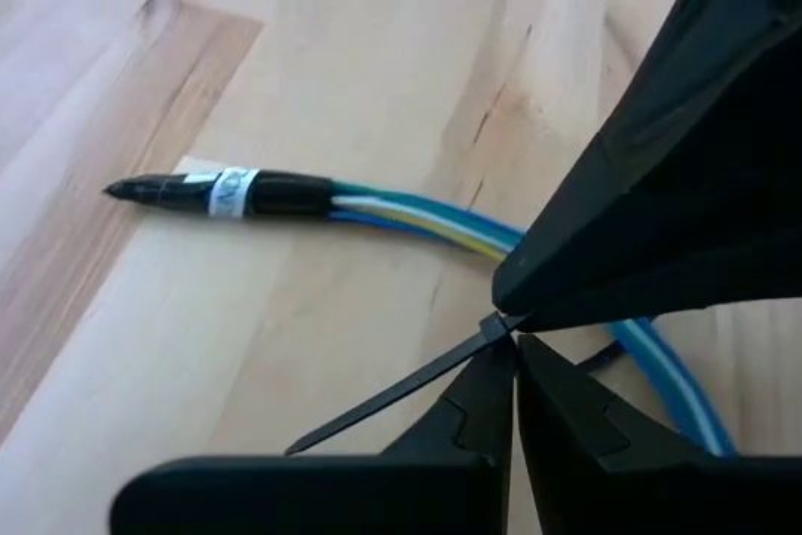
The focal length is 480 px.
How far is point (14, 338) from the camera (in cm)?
13.2
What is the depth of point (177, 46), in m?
0.189
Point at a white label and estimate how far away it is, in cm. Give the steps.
Pixel: (230, 187)
Edges: (222, 216), (238, 168)
Span in the image = sqrt((238 - 222)^2 + (216 - 168)^2) = 51 px
Physical span: about 1.7 cm
Distance = focal length * physical span / span in the image = 480 * 1.7 / 51 = 16.0 cm
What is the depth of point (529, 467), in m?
0.090
